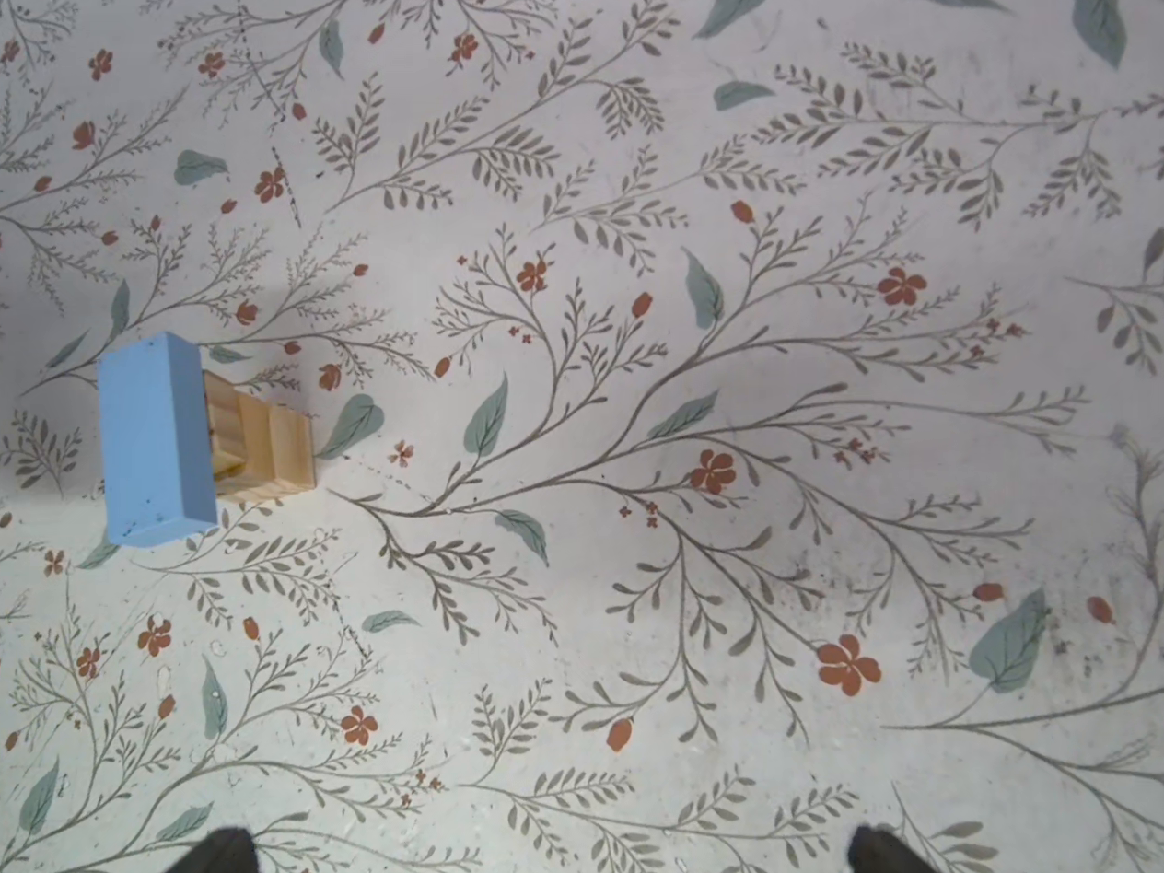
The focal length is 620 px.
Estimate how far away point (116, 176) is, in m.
0.32
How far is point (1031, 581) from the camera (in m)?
0.20
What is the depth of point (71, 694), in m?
0.27
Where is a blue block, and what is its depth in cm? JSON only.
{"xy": [152, 381], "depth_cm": 19.8}
